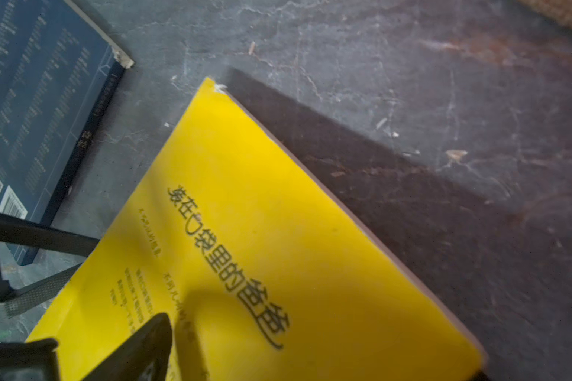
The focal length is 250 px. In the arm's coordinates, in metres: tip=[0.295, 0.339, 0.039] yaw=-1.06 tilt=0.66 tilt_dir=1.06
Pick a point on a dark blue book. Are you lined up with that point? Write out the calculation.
Dark blue book: pixel (49, 67)
Spot straight below the gripper: (289, 333)
Gap right in the picture ≈ -0.203 m
Gap up in the picture ≈ 0.148 m
Picture right, in the arm's axes = (cos(yaw), sin(yaw)) = (cos(-1.06), sin(-1.06)) = (0.489, -0.872)
Picture up, in the arm's axes = (-sin(yaw), cos(yaw)) = (0.872, 0.489)
Move = gap right × picture right + gap up × picture up = -0.203 × (0.489, -0.872) + 0.148 × (0.872, 0.489) = (0.030, 0.249) m
New position = tip + move = (0.295, 0.339) + (0.030, 0.249) = (0.325, 0.588) m
Distance to move = √(0.030² + 0.249²) = 0.251 m
Lined up (within 0.02 m)? 0.251 ≥ 0.02, so no
